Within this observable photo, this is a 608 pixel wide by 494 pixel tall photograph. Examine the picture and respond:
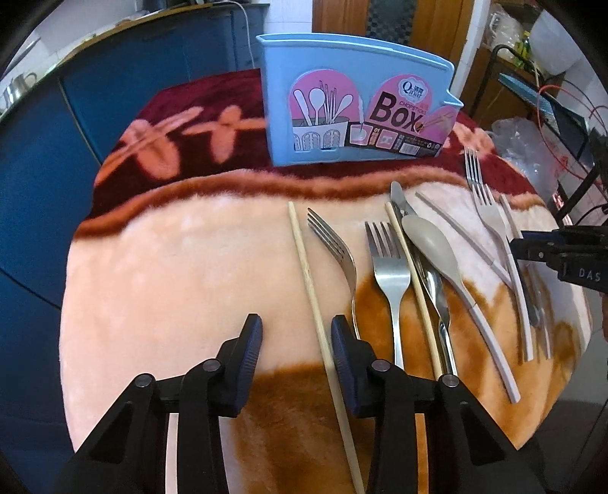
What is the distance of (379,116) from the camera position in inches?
5.98

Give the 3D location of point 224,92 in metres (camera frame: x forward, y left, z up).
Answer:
(0.267, 0.110, 0.247)

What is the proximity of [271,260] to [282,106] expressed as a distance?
109 mm

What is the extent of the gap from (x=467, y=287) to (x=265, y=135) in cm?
22.1

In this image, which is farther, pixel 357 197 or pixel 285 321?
pixel 357 197

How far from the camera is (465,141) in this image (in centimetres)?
24.6

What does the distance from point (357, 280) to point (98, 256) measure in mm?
197

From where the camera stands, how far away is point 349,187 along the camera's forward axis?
171 mm

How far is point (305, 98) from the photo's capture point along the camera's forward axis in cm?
13.4

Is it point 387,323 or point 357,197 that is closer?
point 387,323

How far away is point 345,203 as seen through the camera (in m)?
0.16

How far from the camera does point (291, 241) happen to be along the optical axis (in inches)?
5.75

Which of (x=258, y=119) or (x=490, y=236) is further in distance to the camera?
(x=258, y=119)

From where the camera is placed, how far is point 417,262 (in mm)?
137

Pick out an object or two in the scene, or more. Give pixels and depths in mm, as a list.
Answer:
- grey spoon (433, 247): 138 mm
- wooden chopstick (304, 266): 136 mm
- blanket-covered table (182, 266): 136 mm

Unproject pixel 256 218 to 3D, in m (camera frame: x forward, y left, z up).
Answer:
(0.154, 0.029, 0.028)

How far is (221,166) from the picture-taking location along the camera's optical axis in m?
0.19

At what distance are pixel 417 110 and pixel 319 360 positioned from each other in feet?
0.66
